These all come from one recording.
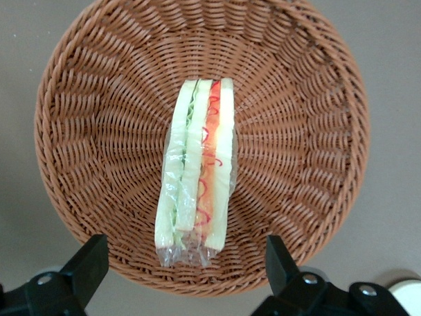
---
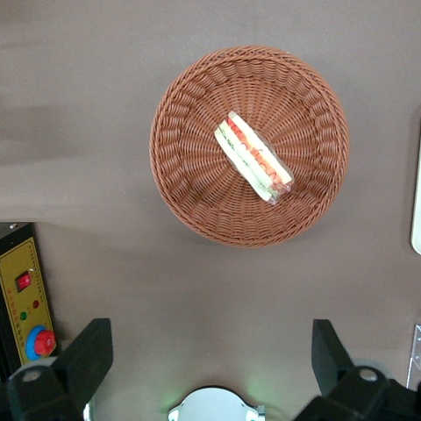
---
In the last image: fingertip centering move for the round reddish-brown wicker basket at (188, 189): Left by 7.0 centimeters and up by 2.8 centimeters
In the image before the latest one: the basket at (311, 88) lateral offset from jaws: Right by 10.8 centimeters
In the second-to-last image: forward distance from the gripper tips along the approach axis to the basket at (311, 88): 10.1 centimeters
